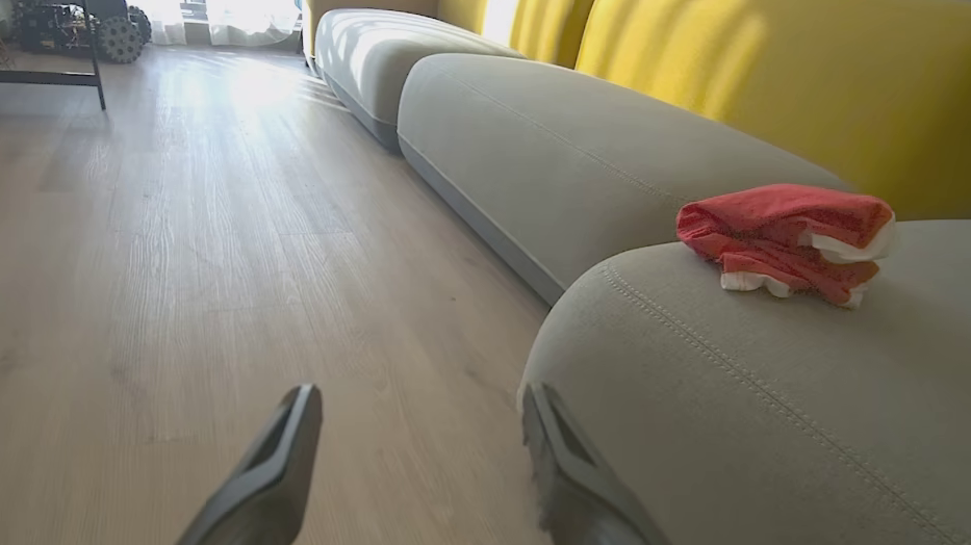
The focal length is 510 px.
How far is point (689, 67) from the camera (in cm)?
127.7
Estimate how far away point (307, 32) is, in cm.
262.5
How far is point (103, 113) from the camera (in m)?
1.85
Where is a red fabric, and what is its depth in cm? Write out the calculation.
Position in the image: (742, 227)
Opposite edges: (769, 276), (793, 185)
Span in pixels = sqrt((793 - 769)^2 + (276 - 185)^2) = 94 px
Real span: about 8.0 cm
Distance from the camera = focal length * real span / span in pixels = 510 * 8.0 / 94 = 43.4 cm
